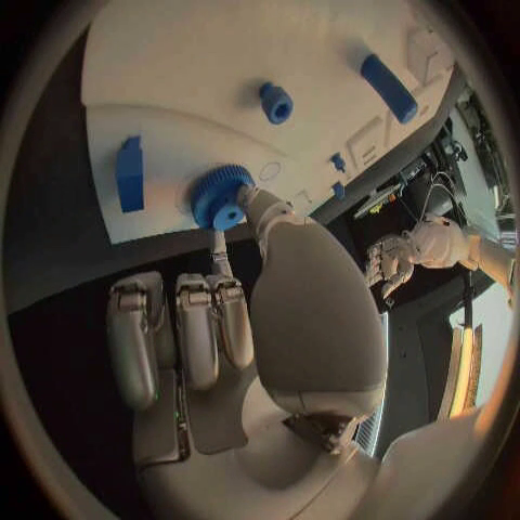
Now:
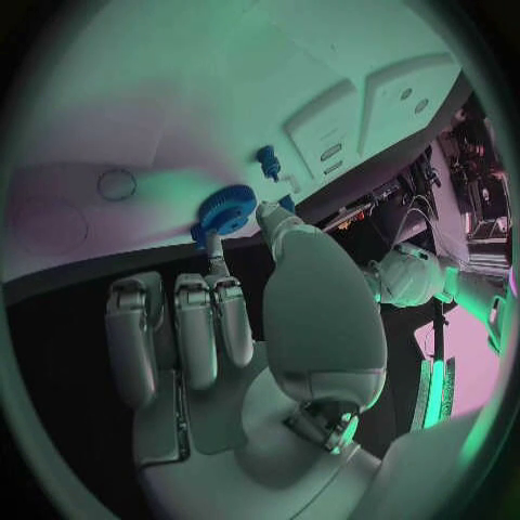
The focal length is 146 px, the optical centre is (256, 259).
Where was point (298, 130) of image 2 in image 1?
[354, 145]
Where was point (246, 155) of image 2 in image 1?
[327, 158]
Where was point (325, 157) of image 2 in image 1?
[365, 155]
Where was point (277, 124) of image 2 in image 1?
[343, 142]
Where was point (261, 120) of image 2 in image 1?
[338, 141]
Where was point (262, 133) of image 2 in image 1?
[337, 147]
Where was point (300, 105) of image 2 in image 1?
[356, 132]
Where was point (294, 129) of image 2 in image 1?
[352, 145]
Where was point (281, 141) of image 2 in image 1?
[343, 150]
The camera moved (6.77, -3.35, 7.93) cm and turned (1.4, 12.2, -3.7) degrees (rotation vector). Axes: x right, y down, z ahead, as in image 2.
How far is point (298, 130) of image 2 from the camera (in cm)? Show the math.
Same point in image 1: (354, 145)
Lens distortion: too large to triangulate
Depth ~ 7.9 cm
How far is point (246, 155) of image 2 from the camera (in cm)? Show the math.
Same point in image 1: (327, 158)
Lens distortion: too large to triangulate
Depth ~ 9.4 cm
